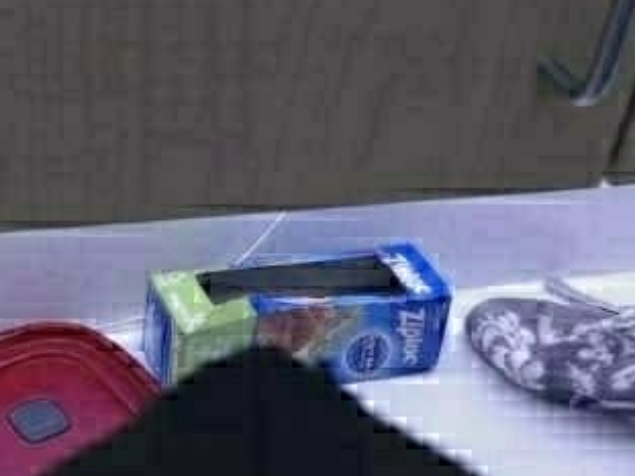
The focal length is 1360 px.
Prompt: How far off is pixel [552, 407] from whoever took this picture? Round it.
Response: Approx. 87cm.

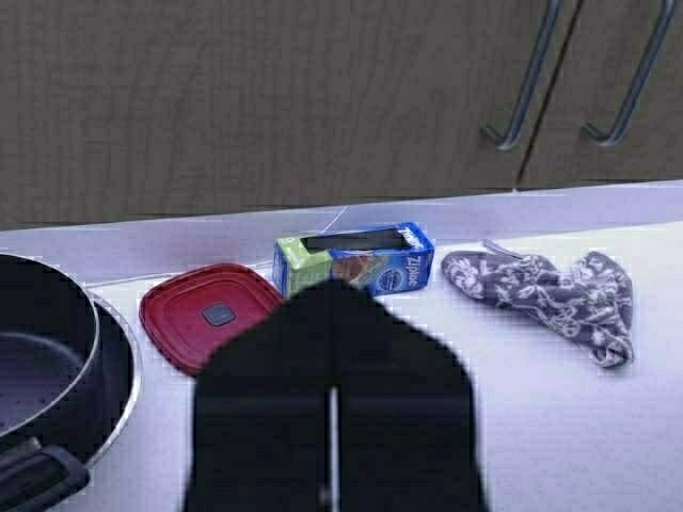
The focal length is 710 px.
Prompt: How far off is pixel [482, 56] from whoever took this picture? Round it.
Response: Approx. 41cm.

